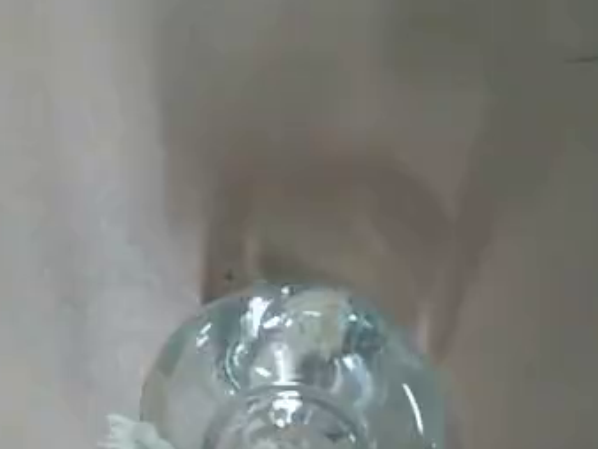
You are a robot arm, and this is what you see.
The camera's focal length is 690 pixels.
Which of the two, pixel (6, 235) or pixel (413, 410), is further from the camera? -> Pixel (6, 235)
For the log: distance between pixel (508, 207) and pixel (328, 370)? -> Approximately 7.2 centimetres
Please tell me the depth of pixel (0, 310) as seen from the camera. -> Approximately 21.8 centimetres
